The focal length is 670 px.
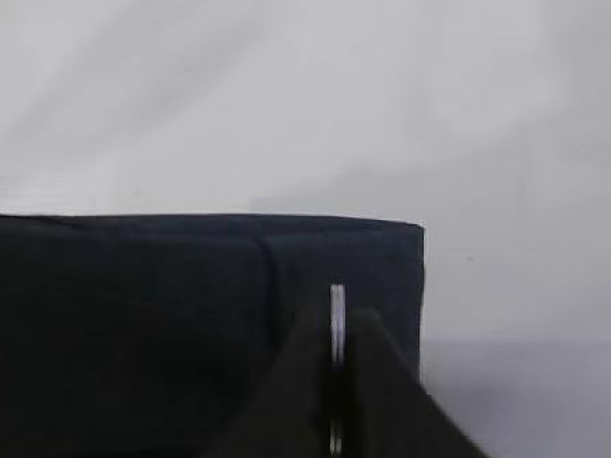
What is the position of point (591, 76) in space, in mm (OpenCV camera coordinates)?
(147, -79, 340)

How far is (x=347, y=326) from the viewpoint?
0.357 ft

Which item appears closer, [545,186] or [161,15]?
[545,186]

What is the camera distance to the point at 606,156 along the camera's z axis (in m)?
0.31

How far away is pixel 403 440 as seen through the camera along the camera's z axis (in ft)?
0.26

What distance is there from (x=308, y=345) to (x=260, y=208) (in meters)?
0.29

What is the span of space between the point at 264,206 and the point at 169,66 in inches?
6.76

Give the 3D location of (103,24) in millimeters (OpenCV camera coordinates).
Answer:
(-167, -171, 571)

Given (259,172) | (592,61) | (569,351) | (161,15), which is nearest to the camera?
(569,351)

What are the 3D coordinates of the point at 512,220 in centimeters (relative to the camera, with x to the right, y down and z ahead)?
(9.9, -0.4, 31.8)

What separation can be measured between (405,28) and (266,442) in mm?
377

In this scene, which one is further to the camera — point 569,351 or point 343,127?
point 343,127

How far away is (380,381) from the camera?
0.300 ft

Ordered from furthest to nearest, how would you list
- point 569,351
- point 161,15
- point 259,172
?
point 161,15, point 259,172, point 569,351

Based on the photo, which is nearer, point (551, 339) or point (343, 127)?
point (551, 339)

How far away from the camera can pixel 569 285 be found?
29.1cm

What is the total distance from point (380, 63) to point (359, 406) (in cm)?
34.9

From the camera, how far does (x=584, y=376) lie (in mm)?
270

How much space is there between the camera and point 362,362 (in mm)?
97

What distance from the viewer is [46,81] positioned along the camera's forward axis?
22.01 inches

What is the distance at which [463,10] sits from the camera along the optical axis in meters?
0.40

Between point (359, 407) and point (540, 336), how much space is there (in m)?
0.22

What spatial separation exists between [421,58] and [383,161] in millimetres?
75
